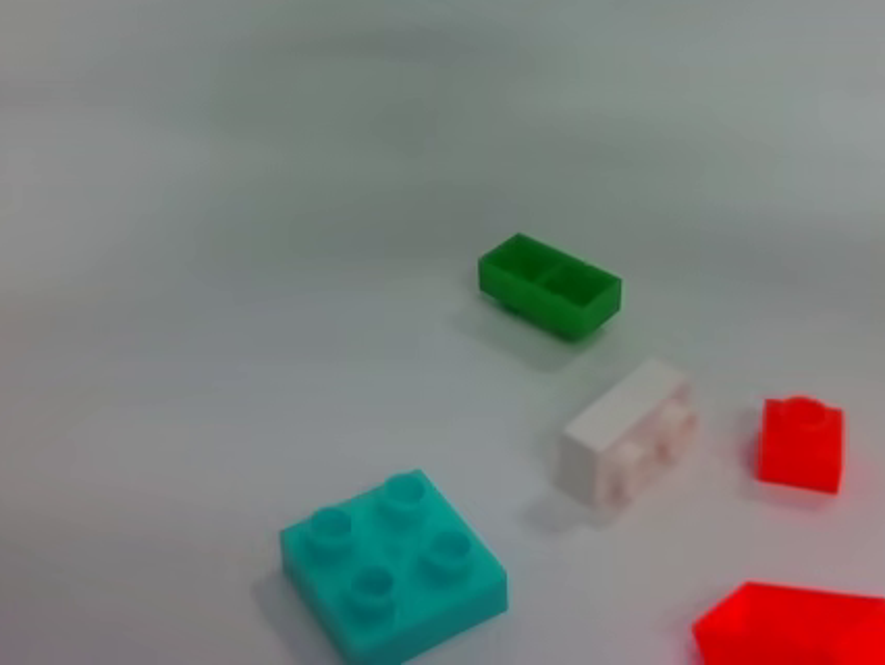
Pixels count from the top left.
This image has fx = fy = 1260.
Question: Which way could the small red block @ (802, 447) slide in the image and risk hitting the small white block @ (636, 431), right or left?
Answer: Left.

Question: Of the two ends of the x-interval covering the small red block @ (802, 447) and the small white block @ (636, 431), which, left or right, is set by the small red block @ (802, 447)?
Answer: Right.

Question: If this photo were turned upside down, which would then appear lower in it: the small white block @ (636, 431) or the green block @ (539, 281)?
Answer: The green block.

